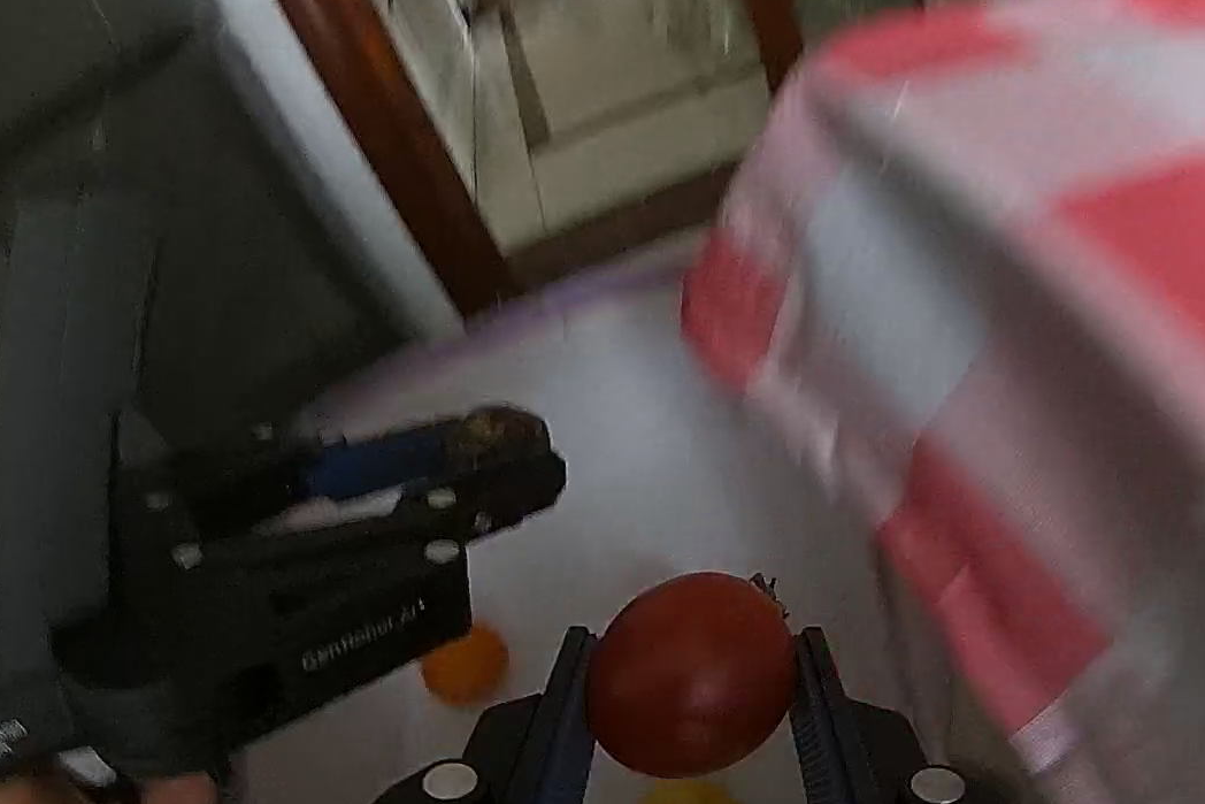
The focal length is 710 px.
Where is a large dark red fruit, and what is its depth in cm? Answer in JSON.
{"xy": [695, 665], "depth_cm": 10.1}
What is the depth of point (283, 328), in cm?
125.8
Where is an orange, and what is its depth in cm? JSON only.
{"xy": [465, 670], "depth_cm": 32.7}
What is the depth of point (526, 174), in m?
1.828
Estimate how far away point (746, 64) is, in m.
1.916
